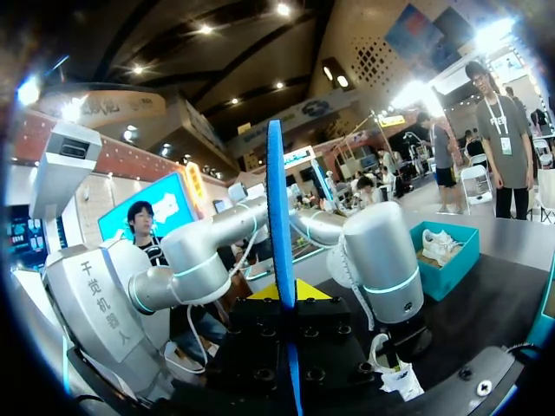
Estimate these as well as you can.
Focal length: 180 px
Give me the direct distance from the point at column 411, row 136 to the point at column 323, row 103. Give it in centimetres. -> Around 347 cm
Can you tell how far the point at column 323, row 103 is from the camera? Give it in centimetres. -> Around 580 cm
Say the depth of the point at column 358, row 202. Give it in centimetres. -> Around 276 cm
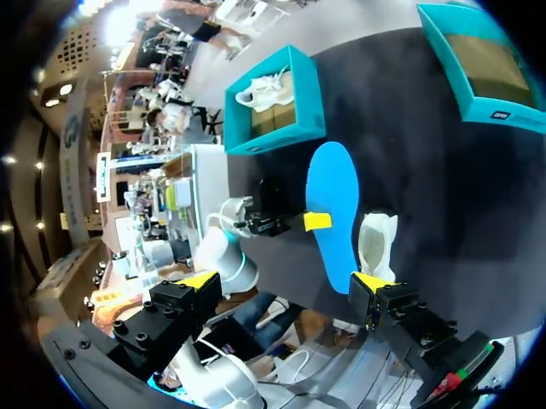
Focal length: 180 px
Give me the direct distance from the point at column 403, row 171 to the point at column 373, row 238. Give it in centimetres. -> Around 19 cm
Can you tell how far the point at column 194, row 80 is from the camera? Give it in centimetres. -> Around 292 cm
Say the depth of the point at column 373, row 238. Give it in centimetres. -> Around 39 cm
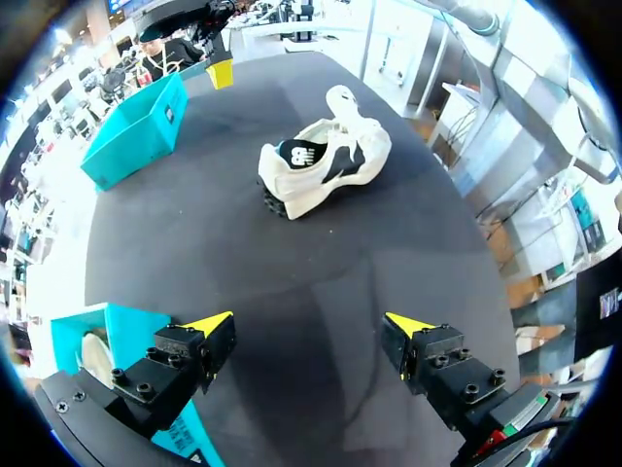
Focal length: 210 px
Give me the direct distance from the point at column 374, row 81 to the point at column 201, row 346. Give it in centimetres. -> Around 290 cm
Can you tell how far the point at column 296, row 256 is from the camera? Give it in centimetres. -> Around 32 cm
Say the depth of the point at column 201, row 346. Give it in centimetres. -> Around 6 cm
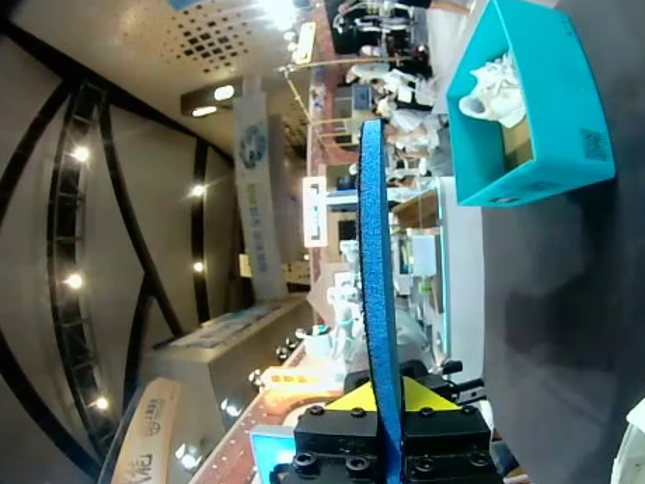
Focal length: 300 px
Give me the direct distance from the point at column 159, row 143 to the point at column 226, row 277. Give it in centimetres. -> Around 359 cm
Can you tell how far the point at column 213, row 150 is from the camera? Give it in centimetres. -> Around 680 cm
Say the depth of the point at column 226, row 277. Give it in centimetres. -> Around 713 cm
